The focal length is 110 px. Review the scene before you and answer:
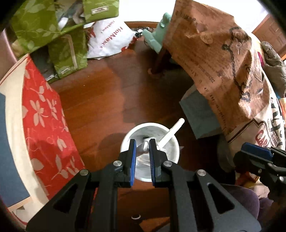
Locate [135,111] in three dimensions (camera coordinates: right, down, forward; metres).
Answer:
(-0.038, -0.018, 0.538)

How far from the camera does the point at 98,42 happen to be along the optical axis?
488 millimetres

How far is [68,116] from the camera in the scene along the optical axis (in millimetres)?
447

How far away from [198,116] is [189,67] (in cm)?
28.4

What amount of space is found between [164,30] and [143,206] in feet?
2.969

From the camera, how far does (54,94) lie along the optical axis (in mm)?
366

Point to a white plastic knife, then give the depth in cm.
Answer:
(171, 133), 16.7 cm

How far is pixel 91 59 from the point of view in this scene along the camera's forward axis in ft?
1.859

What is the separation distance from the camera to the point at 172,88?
63.5 cm

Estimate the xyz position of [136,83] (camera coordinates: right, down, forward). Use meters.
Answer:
(-0.035, -0.175, 0.588)

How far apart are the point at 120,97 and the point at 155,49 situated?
0.337 m

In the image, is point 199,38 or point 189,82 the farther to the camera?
point 189,82

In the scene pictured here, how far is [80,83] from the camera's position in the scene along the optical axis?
1.669ft

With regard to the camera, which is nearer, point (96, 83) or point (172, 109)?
point (96, 83)

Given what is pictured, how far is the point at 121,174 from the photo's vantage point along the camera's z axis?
0.070 metres

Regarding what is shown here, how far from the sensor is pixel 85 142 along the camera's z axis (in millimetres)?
437

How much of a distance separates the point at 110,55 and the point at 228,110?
67.9 cm

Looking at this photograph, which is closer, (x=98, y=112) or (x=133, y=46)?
(x=98, y=112)
